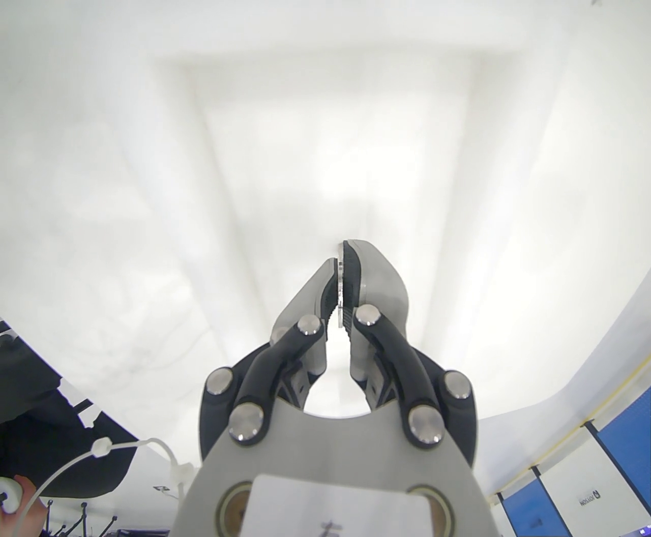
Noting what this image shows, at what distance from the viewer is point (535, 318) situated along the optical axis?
230mm

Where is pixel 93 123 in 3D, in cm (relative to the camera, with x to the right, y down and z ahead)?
(-11.2, -6.4, 10.4)

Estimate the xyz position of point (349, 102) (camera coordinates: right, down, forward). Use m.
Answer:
(0.009, -0.074, 0.114)

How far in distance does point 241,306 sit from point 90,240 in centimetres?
9.9

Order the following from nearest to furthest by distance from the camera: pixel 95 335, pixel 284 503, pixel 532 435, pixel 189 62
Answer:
pixel 284 503
pixel 189 62
pixel 95 335
pixel 532 435

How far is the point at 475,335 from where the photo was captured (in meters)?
0.232

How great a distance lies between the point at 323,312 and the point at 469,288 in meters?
0.149

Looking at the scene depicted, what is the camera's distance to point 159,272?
0.500 feet

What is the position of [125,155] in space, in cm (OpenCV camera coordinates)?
(-10.3, -5.2, 11.5)

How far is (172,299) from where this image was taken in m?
0.165

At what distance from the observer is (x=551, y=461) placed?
2.573 metres

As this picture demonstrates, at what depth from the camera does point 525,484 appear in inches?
112.17

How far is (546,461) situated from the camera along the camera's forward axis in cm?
262.0

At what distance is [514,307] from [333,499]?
237mm

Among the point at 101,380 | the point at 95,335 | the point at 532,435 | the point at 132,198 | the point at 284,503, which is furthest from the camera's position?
the point at 532,435

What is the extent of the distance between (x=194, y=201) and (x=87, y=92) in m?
0.065

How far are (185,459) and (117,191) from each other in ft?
1.229

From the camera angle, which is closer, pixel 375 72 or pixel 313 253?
pixel 375 72

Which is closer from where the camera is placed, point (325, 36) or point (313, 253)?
point (325, 36)

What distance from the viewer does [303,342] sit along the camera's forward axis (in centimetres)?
8.1

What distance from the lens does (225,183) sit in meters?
0.127

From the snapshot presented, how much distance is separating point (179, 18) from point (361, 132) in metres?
0.091

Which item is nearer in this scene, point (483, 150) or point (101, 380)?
point (483, 150)
